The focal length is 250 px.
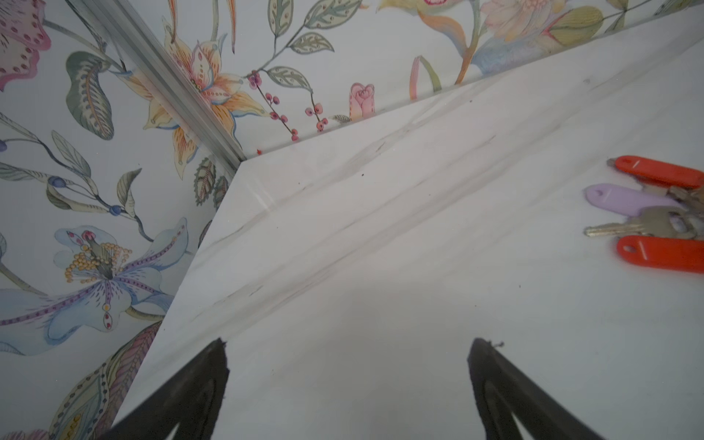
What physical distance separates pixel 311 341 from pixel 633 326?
20.6 centimetres

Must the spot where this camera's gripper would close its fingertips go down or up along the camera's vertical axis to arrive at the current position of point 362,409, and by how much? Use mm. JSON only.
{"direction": "down", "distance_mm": 69}

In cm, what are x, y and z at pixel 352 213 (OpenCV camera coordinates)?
(0.5, -0.1, 27.8)

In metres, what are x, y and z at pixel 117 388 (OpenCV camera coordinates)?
(-0.260, 0.184, 0.277)

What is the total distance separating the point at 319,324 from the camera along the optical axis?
0.210 metres

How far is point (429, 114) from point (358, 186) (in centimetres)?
14.7

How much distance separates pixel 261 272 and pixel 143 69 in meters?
0.359

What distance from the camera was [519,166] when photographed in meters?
0.237

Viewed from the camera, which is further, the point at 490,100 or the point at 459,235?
the point at 490,100

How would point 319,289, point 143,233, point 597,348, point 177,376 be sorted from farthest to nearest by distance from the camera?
1. point 143,233
2. point 319,289
3. point 597,348
4. point 177,376

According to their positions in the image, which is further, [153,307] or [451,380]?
[153,307]

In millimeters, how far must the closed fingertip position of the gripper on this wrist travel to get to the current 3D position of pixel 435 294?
119

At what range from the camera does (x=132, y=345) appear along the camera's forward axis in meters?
0.300

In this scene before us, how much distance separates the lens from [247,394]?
7.67 inches

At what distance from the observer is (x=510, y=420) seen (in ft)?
0.259

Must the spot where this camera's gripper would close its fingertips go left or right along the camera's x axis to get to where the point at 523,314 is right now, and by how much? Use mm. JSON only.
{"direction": "right", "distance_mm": 117}

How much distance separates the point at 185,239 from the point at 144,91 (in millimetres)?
221

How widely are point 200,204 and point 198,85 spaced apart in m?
0.191

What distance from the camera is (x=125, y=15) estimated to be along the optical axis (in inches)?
13.64

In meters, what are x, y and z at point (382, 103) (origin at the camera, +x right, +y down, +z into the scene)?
(0.060, -0.182, 0.435)

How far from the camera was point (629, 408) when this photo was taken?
12.3cm

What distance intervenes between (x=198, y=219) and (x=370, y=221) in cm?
32.4

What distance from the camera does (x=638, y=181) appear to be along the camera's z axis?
0.189 m

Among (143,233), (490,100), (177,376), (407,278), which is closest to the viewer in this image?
(177,376)

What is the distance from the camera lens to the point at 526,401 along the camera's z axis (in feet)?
0.215

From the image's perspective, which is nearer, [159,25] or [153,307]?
[153,307]

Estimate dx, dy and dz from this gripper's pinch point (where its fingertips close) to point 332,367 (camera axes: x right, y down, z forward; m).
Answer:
(-0.011, 0.057, 0.091)
